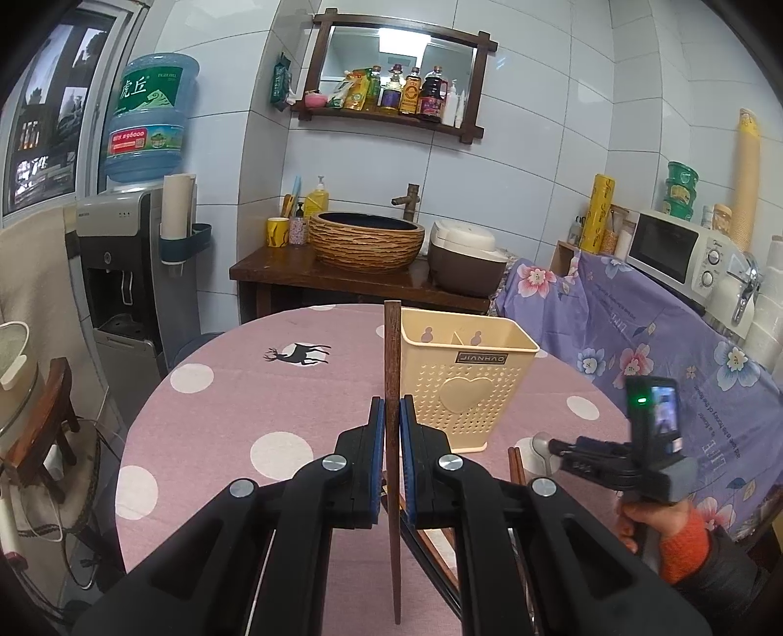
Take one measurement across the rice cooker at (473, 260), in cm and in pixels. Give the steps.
Actual size ≈ 23.0 cm
Opposite edges: (428, 249), (505, 269)
Size in the image = sqrt((505 - 428)^2 + (269 - 249)^2) = 80 px
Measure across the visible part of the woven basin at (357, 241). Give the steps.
Actual size ≈ 34.8 cm
Opposite edges: (308, 234), (419, 250)
Size in the image = sqrt((419 - 308)^2 + (250 - 234)^2) = 112 px
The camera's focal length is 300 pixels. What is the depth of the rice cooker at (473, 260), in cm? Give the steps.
Depth = focal length * actual size / size in the image = 300 * 23.0 / 80 = 86.2 cm
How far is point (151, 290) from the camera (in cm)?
61.0
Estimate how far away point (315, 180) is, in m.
1.098
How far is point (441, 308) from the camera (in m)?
0.898
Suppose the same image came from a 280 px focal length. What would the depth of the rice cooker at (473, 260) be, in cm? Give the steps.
Depth = focal length * actual size / size in the image = 280 * 23.0 / 80 = 80.5 cm
